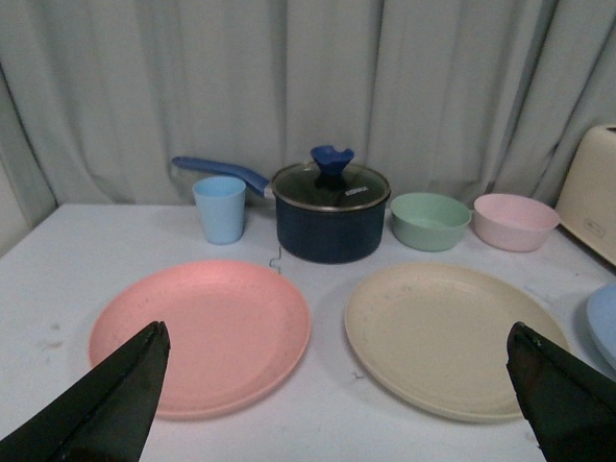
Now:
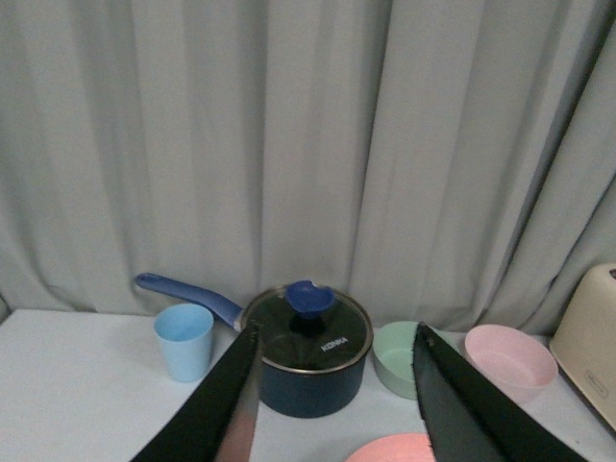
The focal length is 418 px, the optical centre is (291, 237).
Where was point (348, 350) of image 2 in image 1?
[369, 196]
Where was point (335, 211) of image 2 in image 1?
[352, 80]
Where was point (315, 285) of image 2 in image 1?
[336, 149]
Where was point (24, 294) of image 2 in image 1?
[71, 185]
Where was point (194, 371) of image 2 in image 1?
[229, 234]
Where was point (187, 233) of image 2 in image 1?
[219, 109]
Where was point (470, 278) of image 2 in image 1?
[478, 148]
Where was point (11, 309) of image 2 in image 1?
[59, 203]
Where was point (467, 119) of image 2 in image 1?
out of view
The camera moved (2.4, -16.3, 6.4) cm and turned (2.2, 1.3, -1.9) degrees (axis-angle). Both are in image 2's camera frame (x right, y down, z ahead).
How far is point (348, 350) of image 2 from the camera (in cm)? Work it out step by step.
Same point in image 1: (369, 196)
Lens distortion: small
With the camera's turn undone = (369, 196) rotated by (-2.2, -1.3, 1.9) degrees = (360, 215)
Disparity in y = 215 - 350 = -135 px
Pixels from centre = 215 - 237 = -22 px
Depth = (focal length * move down - pixels from centre * move ahead) / disparity = (418 * (-16.3) - (-22) * 6.4) / (-135) = (-6813.4 - (-140.8)) / (-135) = -6672.6 / (-135) = 49.4 cm
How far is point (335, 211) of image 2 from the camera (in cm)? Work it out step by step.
Same point in image 1: (352, 80)
Lens distortion: small
With the camera's turn undone = (352, 80) rotated by (-2.2, -1.3, 1.9) degrees = (346, 100)
Disparity in y = 100 - 211 = -111 px
Pixels from centre = 100 - 237 = -137 px
Depth = (focal length * move down - pixels from centre * move ahead) / disparity = (418 * (-16.3) - (-137) * 6.4) / (-111) = (-6813.4 - (-876.8)) / (-111) = -5936.6 / (-111) = 53.5 cm
